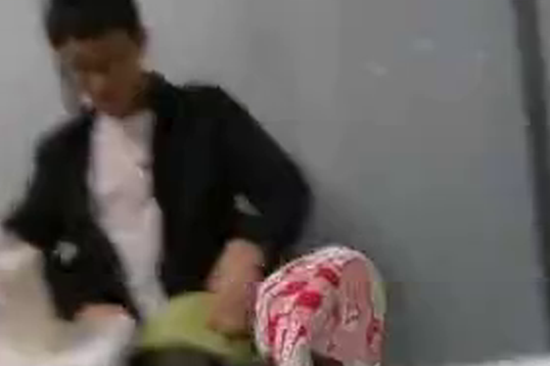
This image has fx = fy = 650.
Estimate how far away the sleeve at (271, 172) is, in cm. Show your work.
Real span ≈ 11.5 cm
Edge pixels: (233, 178), (299, 168)
Apparent span = √((299 - 233)² + (178 - 168)²) = 67 px
Depth = focal length · real span / apparent span = 650 · 11.5 / 67 = 111.6 cm
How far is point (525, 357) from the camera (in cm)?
190.4
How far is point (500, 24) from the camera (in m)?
1.702
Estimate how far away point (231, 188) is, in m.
1.116
